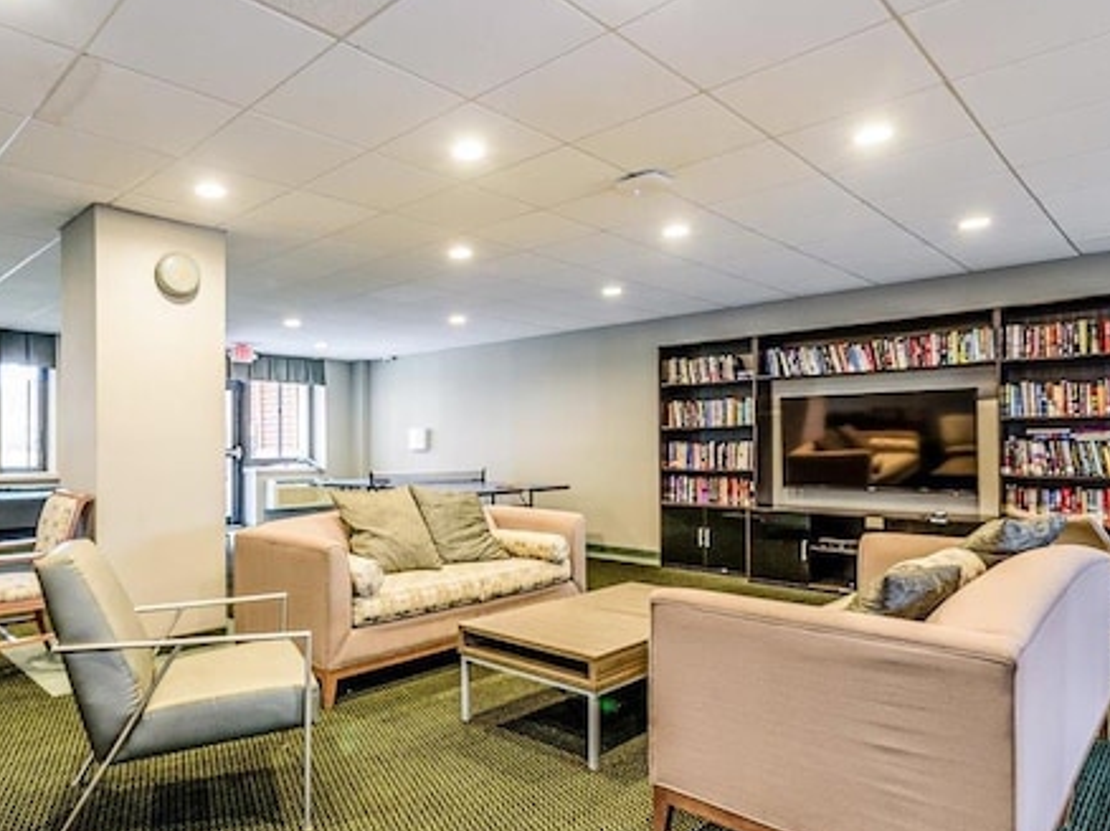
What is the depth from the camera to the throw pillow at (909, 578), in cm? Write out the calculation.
Opposite edges: (849, 606), (986, 564)
Physical span across the line of sight ~ 36.3 cm
Span in pixels = sqrt((986 - 849)**2 + (606 - 564)**2) = 143 px
Focal length ~ 780 px
Depth = focal length * physical span / span in pixels = 780 * 36.3 / 143 = 198.0 cm
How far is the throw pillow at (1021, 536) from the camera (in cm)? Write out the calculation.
Opposite edges: (968, 550), (1064, 517)
Physical span across the line of sight ~ 34.1 cm
Span in pixels = sqrt((1064 - 968)**2 + (550 - 517)**2) = 102 px
Depth = focal length * physical span / span in pixels = 780 * 34.1 / 102 = 260.8 cm
